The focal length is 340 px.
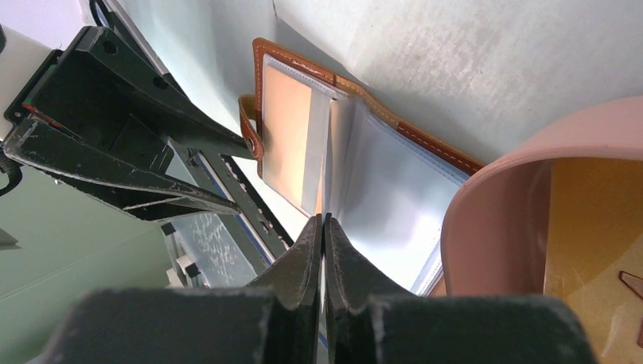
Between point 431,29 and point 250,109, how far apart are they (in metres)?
0.133

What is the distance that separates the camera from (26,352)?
1.618m

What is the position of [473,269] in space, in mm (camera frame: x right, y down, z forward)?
(45, 26, 101)

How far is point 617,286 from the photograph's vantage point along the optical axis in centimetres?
8.5

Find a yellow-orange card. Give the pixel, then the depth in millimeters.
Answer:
[598,223], 83 millimeters

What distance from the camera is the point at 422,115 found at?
138 mm

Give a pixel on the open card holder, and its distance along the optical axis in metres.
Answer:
(294,142), 0.201 metres

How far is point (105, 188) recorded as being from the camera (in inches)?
8.41

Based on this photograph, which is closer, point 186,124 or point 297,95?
point 297,95

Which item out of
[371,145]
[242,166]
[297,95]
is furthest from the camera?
[242,166]

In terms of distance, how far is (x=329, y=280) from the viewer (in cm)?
8.0

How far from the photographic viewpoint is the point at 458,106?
0.405 feet

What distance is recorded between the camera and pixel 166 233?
0.808 meters

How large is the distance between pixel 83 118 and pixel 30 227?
1.355 metres

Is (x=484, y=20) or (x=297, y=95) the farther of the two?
(x=297, y=95)

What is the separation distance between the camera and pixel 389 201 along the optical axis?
0.164 m

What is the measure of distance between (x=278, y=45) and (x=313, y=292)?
0.162m

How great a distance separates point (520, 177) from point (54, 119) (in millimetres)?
232

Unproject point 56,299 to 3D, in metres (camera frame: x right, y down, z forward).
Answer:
(-1.166, 0.519, 1.512)
